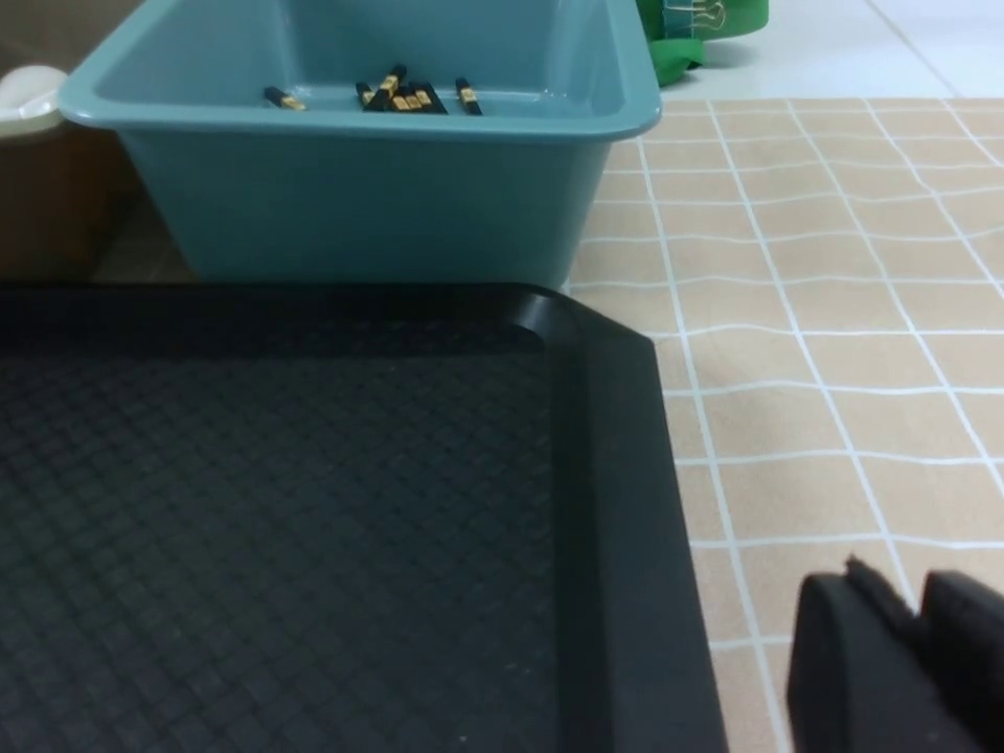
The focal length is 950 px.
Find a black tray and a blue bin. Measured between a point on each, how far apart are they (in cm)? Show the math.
Black tray: at (265, 519), depth ≈ 30.9 cm
Blue bin: at (325, 195), depth ≈ 37.1 cm
Gap in the image plane ≈ 11.9 cm
Depth gap = 37.1 − 30.9 = 6.2 cm
Total distance = √(gap in the image plane² + depth gap²) = √(11.9² + 6.2²) = 13.4 cm
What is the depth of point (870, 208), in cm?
47.2
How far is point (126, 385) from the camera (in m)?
0.368
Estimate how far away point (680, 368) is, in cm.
37.3
